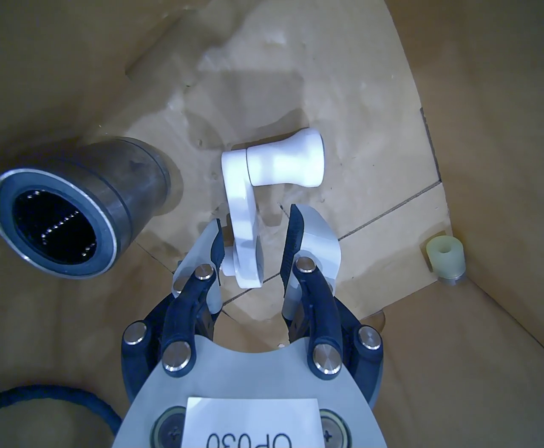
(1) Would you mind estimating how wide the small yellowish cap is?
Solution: 2.8 cm wide.
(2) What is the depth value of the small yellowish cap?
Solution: Roughly 16.0 cm.
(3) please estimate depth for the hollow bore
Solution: It's 7.6 cm away.
